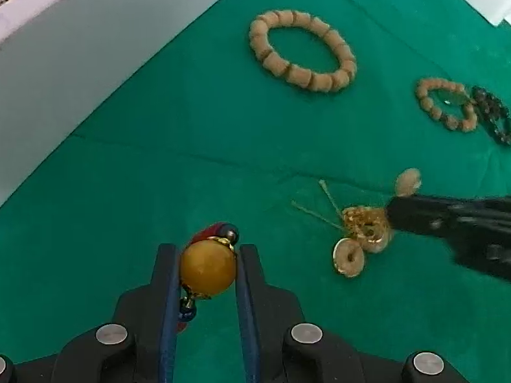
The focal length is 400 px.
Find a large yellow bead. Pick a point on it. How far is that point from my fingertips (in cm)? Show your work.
Where the fingertips would meet: pixel (204, 259), depth ≈ 13.1 cm
Large yellow bead: pixel (206, 263), depth ≈ 11.8 cm
Ahead = object depth - fingertip depth = 11.8 - 13.1 = -1.3 cm
Right of the fingertips ≈ 0.1 cm
Down from the fingertips ≈ -0.2 cm
Straight-line distance = √(ahead² + right² + down²) = √((-1.3)² + 0.1² + (-0.2)²) = 1.3 cm
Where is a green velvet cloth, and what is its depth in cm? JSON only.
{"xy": [202, 140], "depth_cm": 23.8}
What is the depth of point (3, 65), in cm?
12.8
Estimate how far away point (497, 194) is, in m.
0.283
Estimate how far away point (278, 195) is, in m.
0.230
